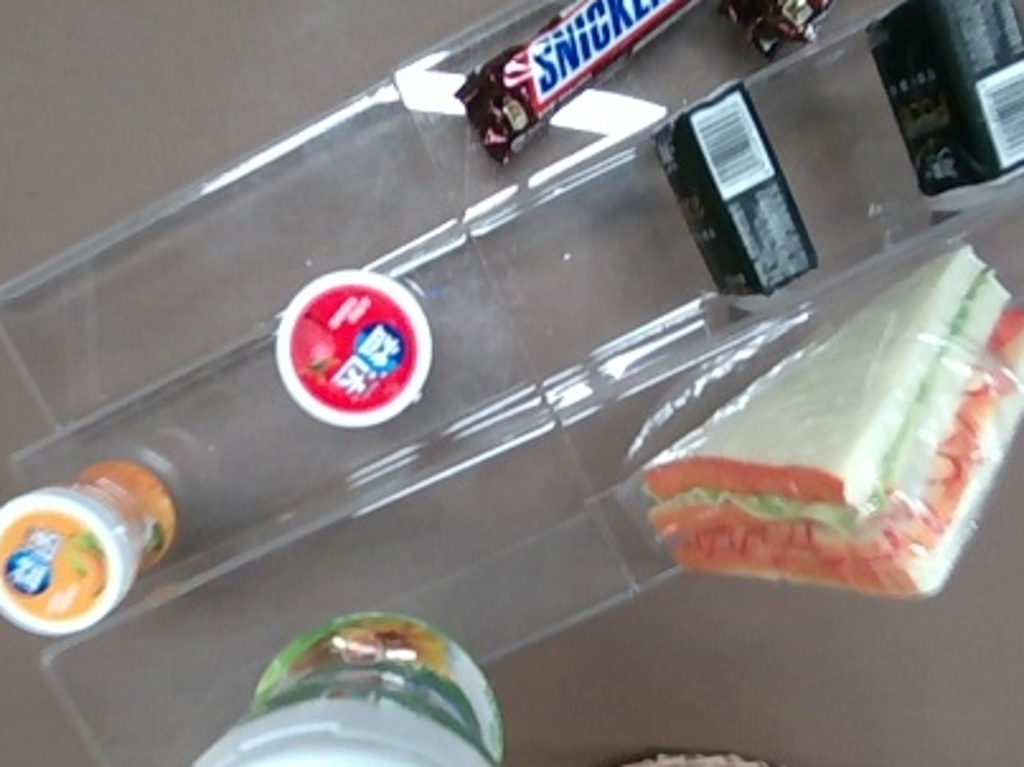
If this photo were flipped vertically, top to bottom, would the white lid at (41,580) be on the left or right side of the black packet at (720,161)?
(A) right
(B) left
(B) left
If the gripper were directly over the black packet at (720,161) but should be over the white lid, which way should it shift to correct the error, left or right?
(A) right
(B) left
(B) left
